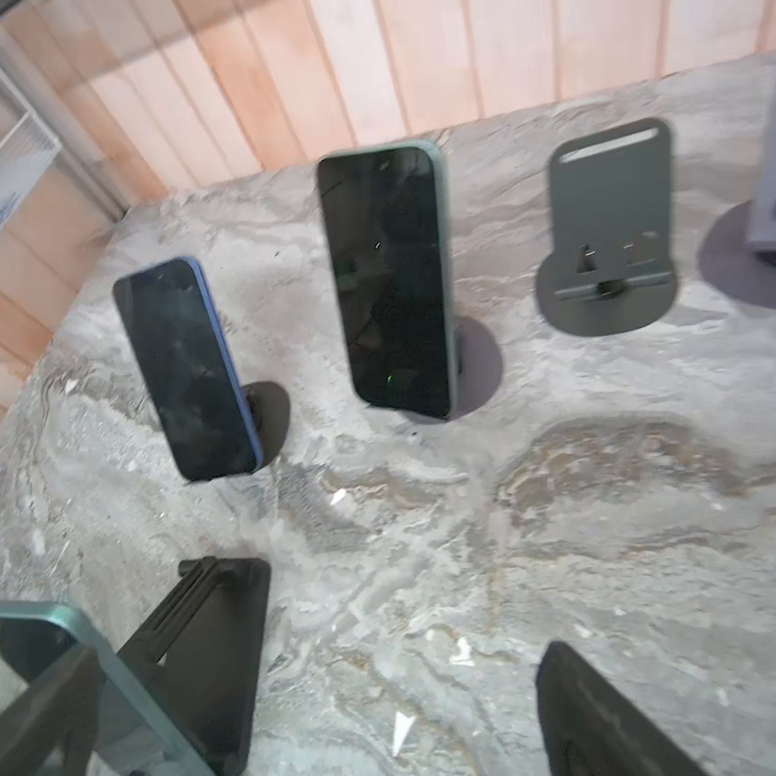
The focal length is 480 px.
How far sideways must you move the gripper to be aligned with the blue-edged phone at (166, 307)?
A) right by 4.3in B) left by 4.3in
B

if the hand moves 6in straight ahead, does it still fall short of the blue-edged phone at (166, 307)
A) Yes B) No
A

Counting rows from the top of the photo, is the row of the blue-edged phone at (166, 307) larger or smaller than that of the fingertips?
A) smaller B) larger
A

